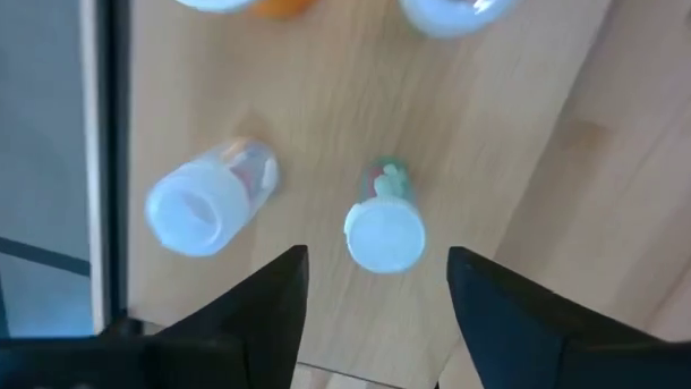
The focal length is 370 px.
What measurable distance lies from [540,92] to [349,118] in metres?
0.08

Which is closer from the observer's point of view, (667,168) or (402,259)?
(402,259)

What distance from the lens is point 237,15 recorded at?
0.16m

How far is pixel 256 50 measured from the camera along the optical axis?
16.5 centimetres

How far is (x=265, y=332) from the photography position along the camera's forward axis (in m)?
0.07

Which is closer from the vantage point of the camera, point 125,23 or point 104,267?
point 125,23

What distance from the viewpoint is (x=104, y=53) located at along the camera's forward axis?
0.648 ft

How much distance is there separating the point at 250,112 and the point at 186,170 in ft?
0.18

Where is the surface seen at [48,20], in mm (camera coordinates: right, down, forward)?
(-846, -492, 1039)

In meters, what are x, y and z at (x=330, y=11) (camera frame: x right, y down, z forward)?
(-0.007, -0.077, 0.156)

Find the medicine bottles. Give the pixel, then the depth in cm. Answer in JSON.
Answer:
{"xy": [384, 221], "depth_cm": 12.1}

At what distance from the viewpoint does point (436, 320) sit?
20.6cm

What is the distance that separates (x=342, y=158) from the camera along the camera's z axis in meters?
0.18

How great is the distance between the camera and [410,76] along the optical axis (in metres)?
0.16

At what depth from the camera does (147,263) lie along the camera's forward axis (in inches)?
8.41

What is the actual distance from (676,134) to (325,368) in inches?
9.51

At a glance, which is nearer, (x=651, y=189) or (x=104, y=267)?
(x=651, y=189)

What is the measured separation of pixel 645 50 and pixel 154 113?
250mm
